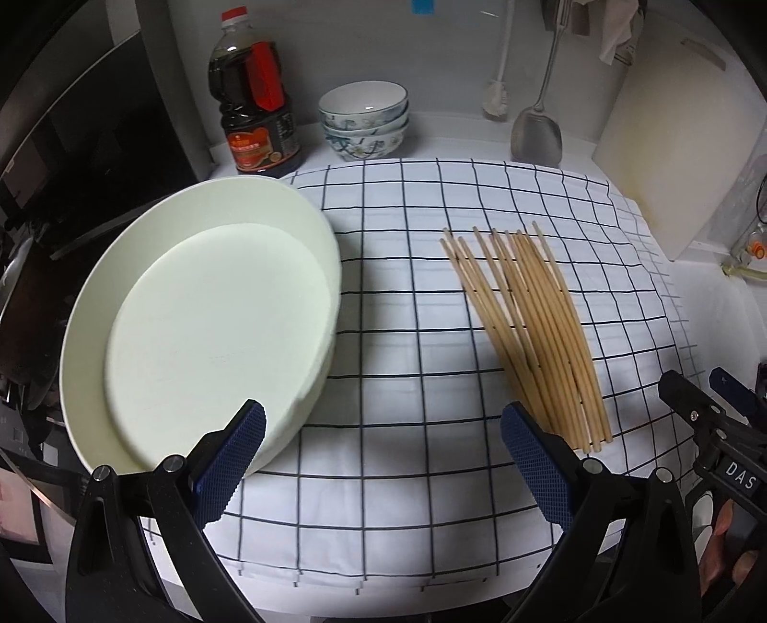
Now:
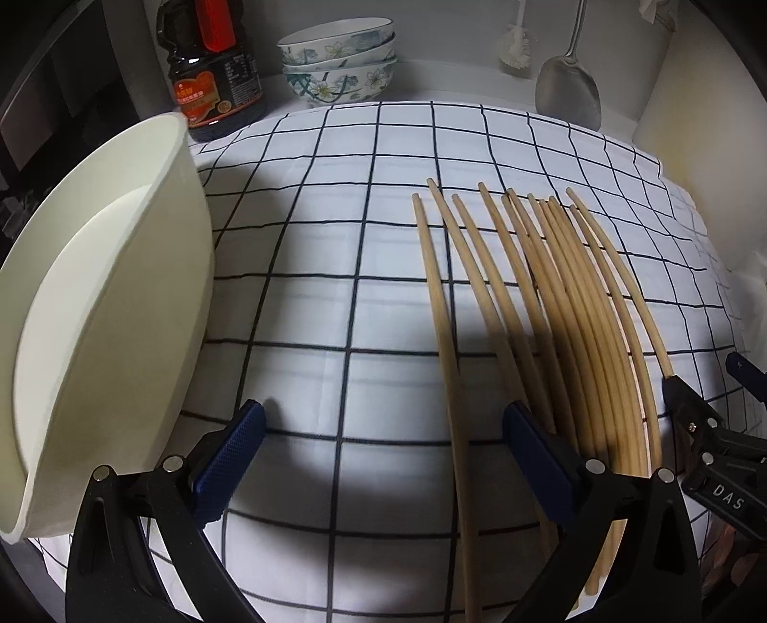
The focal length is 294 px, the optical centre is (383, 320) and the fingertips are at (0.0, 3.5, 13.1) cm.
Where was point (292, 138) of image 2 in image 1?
[342, 191]
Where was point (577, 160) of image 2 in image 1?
[541, 195]
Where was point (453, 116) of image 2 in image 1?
[453, 171]
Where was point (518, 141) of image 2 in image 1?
[498, 187]
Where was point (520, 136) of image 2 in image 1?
[500, 183]
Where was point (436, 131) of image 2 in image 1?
[443, 185]
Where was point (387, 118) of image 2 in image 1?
[408, 175]
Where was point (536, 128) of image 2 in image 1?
[510, 174]
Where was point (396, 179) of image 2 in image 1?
[423, 226]
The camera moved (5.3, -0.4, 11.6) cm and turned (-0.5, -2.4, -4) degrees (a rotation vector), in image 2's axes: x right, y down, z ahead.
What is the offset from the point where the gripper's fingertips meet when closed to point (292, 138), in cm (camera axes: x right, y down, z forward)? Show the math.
In image 1: (342, 191)
Lens distortion: too large to triangulate
Depth ≈ 20.7 cm
Right of the camera ≈ -7.7 cm
Down from the camera ≈ -15.5 cm
Offset = (right, down, depth) - fingertips = (-7.7, -15.5, 20.7) - (0.0, 3.5, 13.1) = (-7.7, -19.0, 7.6) cm
Between the fingers? no
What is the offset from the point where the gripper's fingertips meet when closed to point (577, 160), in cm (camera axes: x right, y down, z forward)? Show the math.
In image 1: (541, 195)
Lens distortion: too large to triangulate
Depth ≈ 20.0 cm
Right of the camera ≈ 18.2 cm
Down from the camera ≈ -15.0 cm
Offset = (right, down, depth) - fingertips = (18.2, -15.0, 20.0) - (0.0, 3.5, 13.1) = (18.2, -18.5, 6.9) cm
Between the fingers? no
